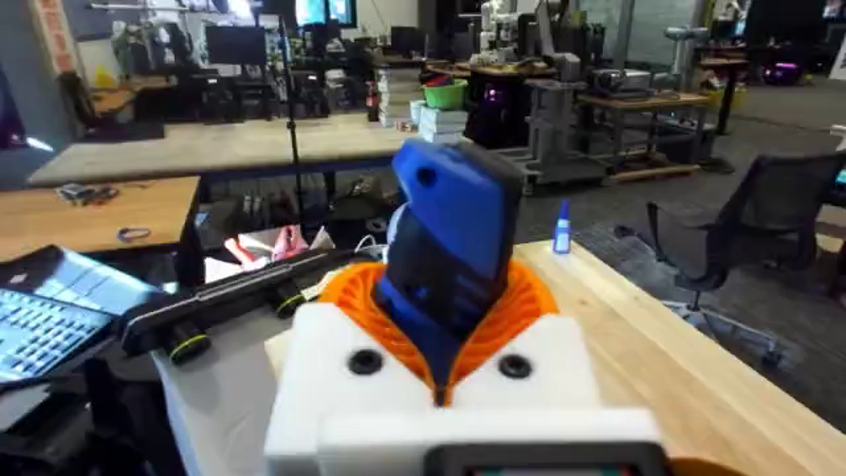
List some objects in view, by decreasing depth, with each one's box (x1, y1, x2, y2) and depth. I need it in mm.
black computer monitor: [711, 20, 736, 40]; 5175 mm
black computer monitor: [205, 25, 267, 65]; 4843 mm
black computer monitor: [391, 26, 426, 56]; 4620 mm
metal utility cart: [498, 79, 605, 196]; 3841 mm
white box stack: [377, 67, 424, 127]; 2496 mm
green basket: [424, 79, 467, 110]; 2306 mm
black mesh office chair: [615, 152, 846, 366]; 1637 mm
blue glue bottle: [553, 200, 571, 255]; 995 mm

